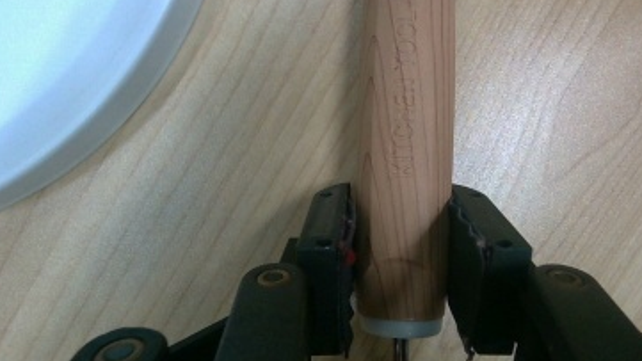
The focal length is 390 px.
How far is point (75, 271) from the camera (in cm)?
10.3
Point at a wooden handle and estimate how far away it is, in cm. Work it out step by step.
Position in the image: (404, 185)
Opposite edges: (359, 161), (450, 165)
Apparent size = sqrt((450 - 359)^2 + (165 - 161)^2) = 91 px
Actual size: about 2.0 cm
Depth = focal length * actual size / apparent size = 390 * 2.0 / 91 = 8.6 cm
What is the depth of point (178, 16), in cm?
9.5
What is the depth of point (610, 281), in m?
0.114
